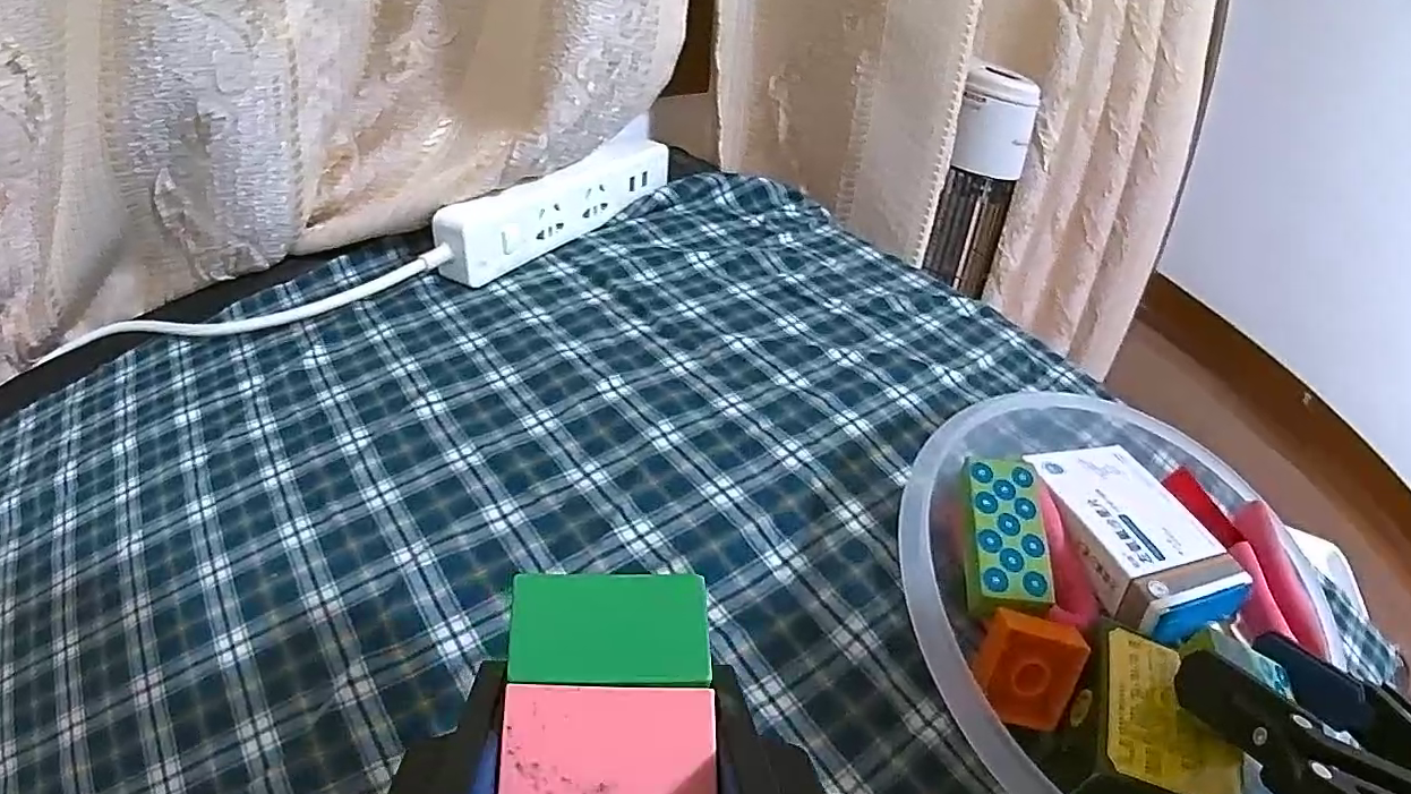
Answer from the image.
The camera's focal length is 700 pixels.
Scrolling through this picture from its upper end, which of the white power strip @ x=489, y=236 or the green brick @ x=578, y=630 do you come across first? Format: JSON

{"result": "the white power strip"}

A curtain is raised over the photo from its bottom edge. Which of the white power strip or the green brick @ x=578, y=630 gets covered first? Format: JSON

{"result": "the green brick"}

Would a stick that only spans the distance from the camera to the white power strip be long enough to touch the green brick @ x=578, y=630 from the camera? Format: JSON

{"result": "yes"}

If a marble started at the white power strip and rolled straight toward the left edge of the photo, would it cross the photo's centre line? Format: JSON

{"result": "no"}

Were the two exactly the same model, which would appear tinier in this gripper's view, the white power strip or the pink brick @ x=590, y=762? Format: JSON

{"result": "the white power strip"}

